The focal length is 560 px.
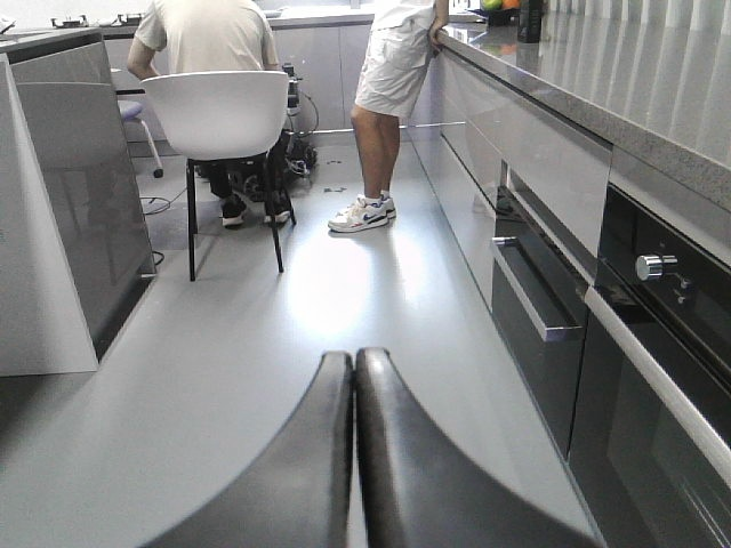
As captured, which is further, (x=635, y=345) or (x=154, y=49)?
(x=154, y=49)

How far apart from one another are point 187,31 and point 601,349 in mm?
1827

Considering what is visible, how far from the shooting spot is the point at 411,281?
210.2cm

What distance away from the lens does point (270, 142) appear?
7.283 ft

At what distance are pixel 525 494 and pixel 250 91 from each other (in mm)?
1534

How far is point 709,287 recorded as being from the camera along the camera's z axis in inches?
24.29

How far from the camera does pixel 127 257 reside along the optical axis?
6.752 feet

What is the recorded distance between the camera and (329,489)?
0.068 meters

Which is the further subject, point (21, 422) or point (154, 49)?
point (154, 49)

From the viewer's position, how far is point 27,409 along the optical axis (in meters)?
1.591

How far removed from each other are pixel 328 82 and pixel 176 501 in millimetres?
3048

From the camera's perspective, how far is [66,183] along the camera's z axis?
1630 millimetres

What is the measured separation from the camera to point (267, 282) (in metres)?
2.179

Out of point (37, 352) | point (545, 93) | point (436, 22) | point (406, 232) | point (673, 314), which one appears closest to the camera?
point (673, 314)

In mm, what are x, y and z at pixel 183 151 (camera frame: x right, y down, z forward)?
(-648, -383, 2178)

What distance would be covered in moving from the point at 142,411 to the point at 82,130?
86.9 cm

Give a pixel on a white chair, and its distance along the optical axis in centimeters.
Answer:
(223, 114), 204.5 centimeters

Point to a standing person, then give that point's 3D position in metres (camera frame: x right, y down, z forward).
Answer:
[394, 103], at (0.178, -0.612, 2.342)

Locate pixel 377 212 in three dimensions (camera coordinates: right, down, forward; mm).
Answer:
(119, -174, 2605)
